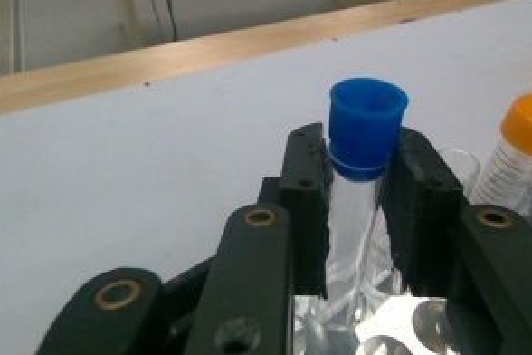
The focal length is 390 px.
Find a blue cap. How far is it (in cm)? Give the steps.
Location: (370, 102)
Endpoints: (347, 176), (374, 78)
Size in pixels = √((374 − 347)² + (176 − 78)²) = 102 px
Physical size ≈ 2.6 cm
Distance = focal length × physical size ÷ size in pixels = 390 × 2.6 ÷ 102 = 9.9 cm
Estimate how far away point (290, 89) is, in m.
0.35
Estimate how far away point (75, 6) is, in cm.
206.7
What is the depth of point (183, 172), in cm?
26.8
